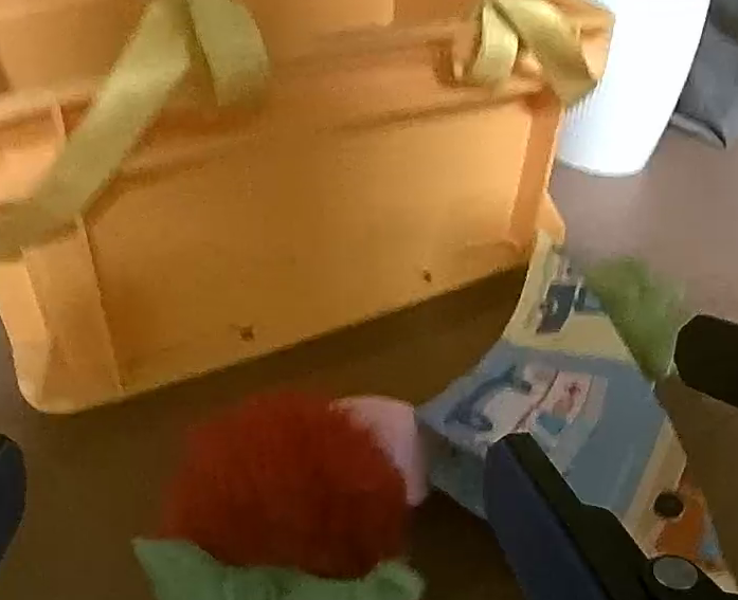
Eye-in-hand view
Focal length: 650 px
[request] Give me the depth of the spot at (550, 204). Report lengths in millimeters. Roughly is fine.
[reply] 343 millimetres
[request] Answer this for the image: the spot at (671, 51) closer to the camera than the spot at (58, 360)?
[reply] No
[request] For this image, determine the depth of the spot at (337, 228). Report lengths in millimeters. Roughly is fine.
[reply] 271 millimetres
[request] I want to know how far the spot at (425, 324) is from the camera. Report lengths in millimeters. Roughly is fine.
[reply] 312 millimetres
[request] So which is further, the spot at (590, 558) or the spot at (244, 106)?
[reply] The spot at (244, 106)
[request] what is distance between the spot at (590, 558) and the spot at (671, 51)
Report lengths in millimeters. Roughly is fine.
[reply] 391 millimetres
